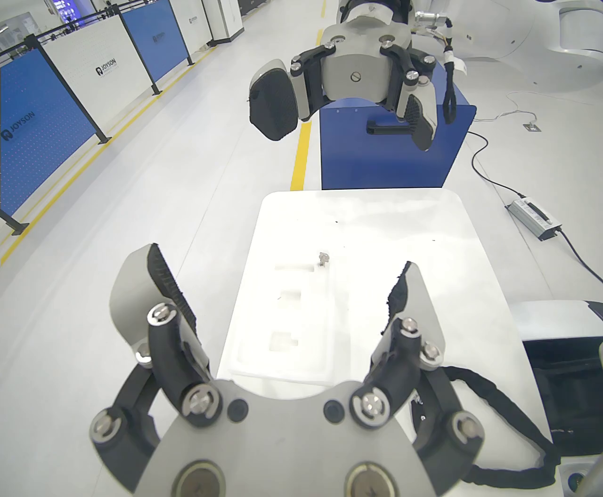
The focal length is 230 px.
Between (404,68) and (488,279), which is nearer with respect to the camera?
(404,68)

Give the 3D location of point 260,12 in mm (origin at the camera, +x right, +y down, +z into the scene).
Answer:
(-863, -7261, 6331)

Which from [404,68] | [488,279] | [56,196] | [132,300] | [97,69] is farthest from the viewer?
[97,69]

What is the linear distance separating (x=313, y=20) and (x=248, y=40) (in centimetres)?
172.2

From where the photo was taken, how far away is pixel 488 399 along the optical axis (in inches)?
14.08

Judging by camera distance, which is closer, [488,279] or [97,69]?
[488,279]

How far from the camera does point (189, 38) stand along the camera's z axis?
4.100 metres

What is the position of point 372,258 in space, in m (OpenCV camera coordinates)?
(0.211, 0.015, 0.566)

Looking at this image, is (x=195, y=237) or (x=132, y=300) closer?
(x=132, y=300)

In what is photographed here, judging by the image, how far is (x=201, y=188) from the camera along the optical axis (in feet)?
6.003

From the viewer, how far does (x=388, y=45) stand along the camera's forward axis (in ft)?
0.507

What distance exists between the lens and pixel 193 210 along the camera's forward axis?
1693 mm

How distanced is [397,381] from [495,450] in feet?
1.588

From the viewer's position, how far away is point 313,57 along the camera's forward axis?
17.2 cm

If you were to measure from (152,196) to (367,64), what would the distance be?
2.118 meters

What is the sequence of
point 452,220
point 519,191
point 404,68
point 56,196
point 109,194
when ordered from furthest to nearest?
point 56,196 > point 109,194 > point 519,191 > point 452,220 > point 404,68

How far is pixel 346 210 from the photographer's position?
675 mm

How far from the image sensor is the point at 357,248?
0.591 m

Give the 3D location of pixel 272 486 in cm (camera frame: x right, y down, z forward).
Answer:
(-0.3, 5.1, 4.6)

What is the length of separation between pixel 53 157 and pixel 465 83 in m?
4.592

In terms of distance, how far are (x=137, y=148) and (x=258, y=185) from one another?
174.8 centimetres

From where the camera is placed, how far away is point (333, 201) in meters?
0.704

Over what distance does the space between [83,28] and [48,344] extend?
343.1cm
